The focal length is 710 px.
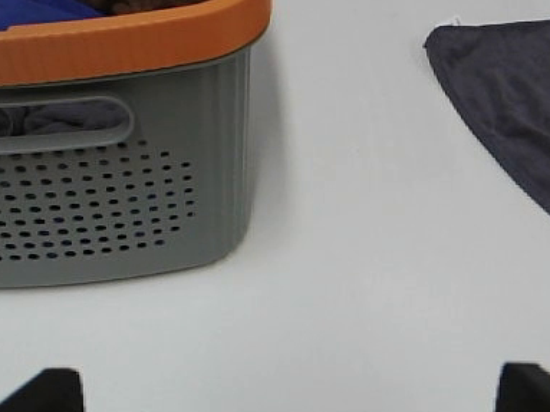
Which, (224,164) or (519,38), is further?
(519,38)

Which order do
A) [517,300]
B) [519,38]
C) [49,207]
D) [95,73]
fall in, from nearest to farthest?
[95,73] < [49,207] < [517,300] < [519,38]

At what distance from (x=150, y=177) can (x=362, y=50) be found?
1.000ft

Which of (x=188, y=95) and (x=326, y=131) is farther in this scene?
(x=326, y=131)

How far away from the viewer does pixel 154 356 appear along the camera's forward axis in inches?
15.69

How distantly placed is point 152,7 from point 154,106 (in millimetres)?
216

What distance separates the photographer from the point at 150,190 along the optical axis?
372 millimetres

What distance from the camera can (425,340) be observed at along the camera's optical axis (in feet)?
1.333

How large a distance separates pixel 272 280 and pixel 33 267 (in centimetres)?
13.9

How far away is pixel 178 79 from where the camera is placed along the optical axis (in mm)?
322

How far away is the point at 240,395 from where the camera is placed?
1.253 feet

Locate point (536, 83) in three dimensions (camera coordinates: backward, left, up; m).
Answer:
(-0.576, -0.211, 0.099)

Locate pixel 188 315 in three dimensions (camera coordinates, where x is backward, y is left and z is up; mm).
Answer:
(-418, 51, -65)

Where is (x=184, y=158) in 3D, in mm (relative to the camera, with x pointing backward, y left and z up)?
(-362, 46, 24)

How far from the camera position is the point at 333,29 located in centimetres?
63.1

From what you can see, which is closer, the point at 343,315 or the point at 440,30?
the point at 343,315

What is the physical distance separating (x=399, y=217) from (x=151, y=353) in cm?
18.7

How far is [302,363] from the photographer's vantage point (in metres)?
0.395

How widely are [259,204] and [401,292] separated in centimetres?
11.5

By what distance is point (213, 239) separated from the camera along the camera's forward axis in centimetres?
42.0

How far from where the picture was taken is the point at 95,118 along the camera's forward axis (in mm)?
341

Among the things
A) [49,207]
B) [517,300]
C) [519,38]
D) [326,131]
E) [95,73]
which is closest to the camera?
[95,73]

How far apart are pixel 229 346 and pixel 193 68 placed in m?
0.167
